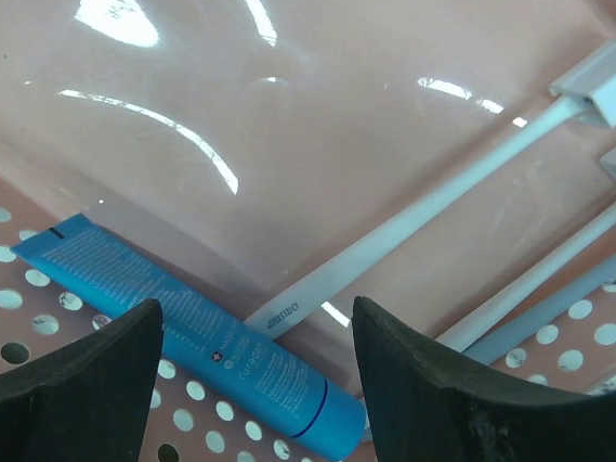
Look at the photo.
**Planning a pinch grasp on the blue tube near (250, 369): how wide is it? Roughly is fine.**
roughly 0.03 m

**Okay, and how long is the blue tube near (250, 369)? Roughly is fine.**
roughly 0.15 m

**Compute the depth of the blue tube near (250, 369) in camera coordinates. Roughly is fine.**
roughly 0.16 m

